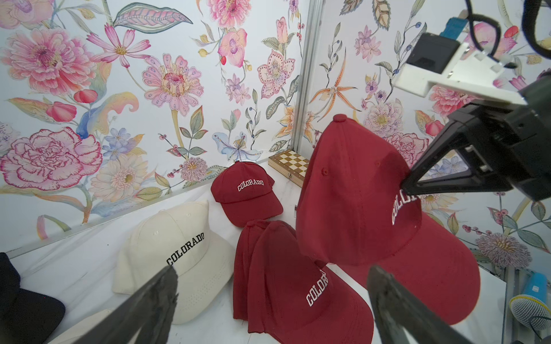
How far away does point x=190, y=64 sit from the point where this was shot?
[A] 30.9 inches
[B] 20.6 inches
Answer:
B
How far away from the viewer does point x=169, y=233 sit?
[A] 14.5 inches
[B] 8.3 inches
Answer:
A
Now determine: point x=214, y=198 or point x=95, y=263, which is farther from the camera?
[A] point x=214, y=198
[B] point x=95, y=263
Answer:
A
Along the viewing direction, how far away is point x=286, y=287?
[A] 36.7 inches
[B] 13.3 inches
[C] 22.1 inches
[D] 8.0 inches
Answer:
B
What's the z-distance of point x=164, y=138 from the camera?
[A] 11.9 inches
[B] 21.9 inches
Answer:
B
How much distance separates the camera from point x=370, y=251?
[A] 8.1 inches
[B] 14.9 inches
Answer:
A
